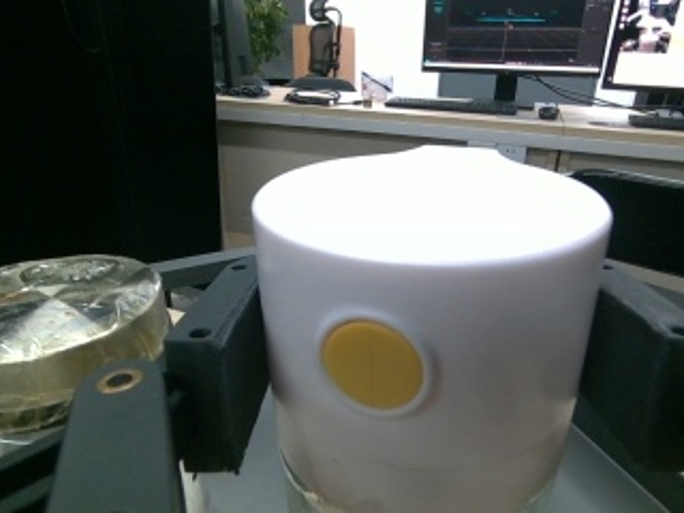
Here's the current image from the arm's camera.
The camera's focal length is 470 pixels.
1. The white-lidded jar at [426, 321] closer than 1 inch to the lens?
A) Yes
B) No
B
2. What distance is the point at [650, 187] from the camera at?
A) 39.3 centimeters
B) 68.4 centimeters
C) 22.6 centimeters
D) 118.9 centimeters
B
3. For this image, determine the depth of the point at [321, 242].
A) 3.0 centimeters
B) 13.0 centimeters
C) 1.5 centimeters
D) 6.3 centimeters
D
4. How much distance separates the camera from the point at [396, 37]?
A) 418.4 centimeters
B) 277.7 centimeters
B
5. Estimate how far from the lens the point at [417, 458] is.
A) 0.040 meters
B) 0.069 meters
B
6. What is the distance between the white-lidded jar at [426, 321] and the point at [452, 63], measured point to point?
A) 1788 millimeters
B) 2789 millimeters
A
